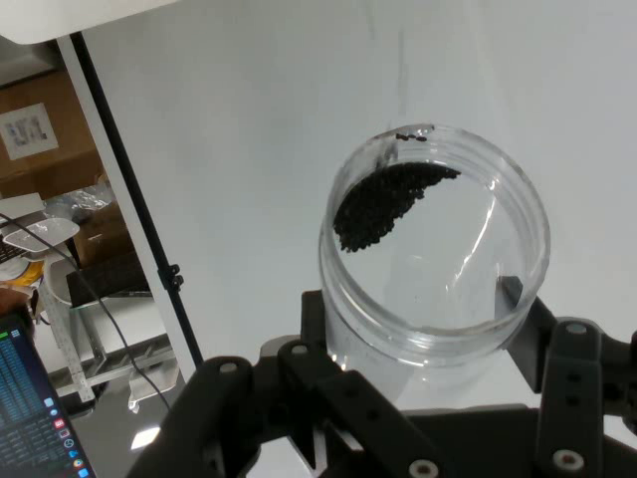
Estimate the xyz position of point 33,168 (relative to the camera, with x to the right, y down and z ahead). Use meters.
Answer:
(-0.592, -0.145, 1.259)

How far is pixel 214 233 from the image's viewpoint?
113.1 centimetres

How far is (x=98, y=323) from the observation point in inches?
147.89

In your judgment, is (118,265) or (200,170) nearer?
(200,170)

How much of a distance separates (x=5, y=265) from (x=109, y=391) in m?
2.191

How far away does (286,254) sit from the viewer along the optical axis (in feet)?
3.706

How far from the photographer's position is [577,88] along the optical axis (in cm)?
100.7

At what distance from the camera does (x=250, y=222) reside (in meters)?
1.121

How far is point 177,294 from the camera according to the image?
0.929m

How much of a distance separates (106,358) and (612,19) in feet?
11.807

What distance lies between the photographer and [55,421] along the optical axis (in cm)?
99.3

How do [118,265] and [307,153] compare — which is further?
[118,265]

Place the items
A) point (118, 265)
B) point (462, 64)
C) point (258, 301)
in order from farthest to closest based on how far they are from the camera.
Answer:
1. point (118, 265)
2. point (258, 301)
3. point (462, 64)

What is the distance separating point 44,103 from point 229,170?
1.489 ft

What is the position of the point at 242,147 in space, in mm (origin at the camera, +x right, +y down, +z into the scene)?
(-140, -165, 1093)

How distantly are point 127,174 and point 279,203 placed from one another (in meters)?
0.291

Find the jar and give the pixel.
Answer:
[438, 250]

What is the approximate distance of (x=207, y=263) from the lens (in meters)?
1.144
